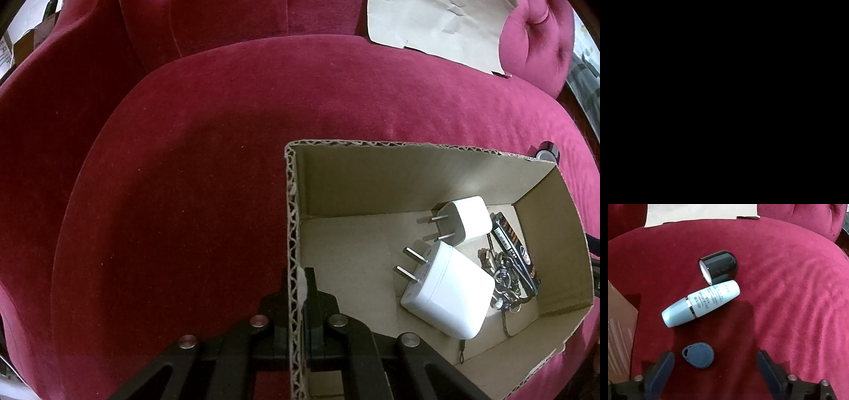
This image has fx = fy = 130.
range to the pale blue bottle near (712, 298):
129 millimetres
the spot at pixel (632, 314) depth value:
121 millimetres
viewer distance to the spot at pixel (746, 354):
123 millimetres
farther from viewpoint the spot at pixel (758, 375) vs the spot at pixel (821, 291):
the spot at pixel (821, 291)
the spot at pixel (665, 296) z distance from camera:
149 millimetres
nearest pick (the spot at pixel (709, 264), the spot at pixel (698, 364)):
the spot at pixel (698, 364)
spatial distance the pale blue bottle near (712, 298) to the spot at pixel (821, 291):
186 millimetres
